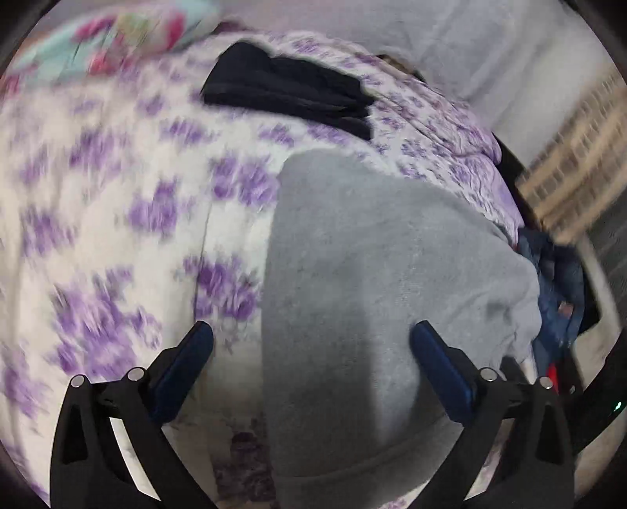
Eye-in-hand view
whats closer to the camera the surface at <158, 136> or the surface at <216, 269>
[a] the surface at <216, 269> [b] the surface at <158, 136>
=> [a]
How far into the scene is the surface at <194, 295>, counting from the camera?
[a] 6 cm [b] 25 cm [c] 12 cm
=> [c]
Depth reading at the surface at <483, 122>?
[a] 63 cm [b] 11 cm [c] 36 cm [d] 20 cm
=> [a]
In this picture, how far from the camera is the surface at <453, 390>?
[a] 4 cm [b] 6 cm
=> [b]
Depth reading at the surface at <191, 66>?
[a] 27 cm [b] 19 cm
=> [a]
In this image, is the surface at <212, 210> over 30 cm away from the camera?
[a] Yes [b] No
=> [b]
